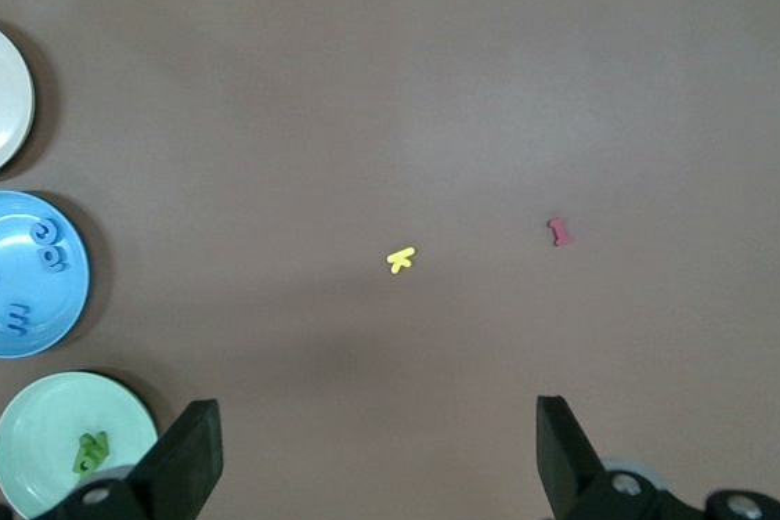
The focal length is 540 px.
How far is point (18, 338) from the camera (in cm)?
63.7
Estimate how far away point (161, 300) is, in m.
0.643
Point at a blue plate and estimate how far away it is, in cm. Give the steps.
Location: (29, 264)
Opposite edges: (29, 195), (29, 354)
Apparent size = 354 - 195 = 159 px
Real size ≈ 18.8 cm
Distance from the camera = focal length * real size / apparent size = 540 * 18.8 / 159 = 63.8 cm
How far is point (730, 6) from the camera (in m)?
0.612
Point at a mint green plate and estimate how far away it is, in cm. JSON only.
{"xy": [67, 405], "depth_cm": 64.3}
